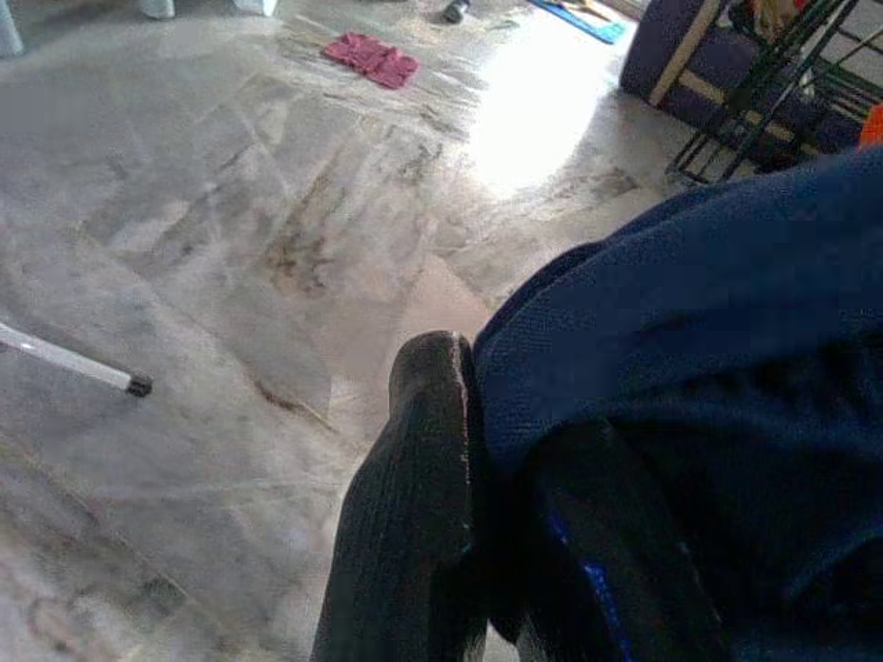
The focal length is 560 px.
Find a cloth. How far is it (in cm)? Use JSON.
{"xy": [381, 62], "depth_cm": 168.6}
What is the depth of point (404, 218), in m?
1.269
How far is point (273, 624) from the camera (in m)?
0.713
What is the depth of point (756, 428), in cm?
7.0
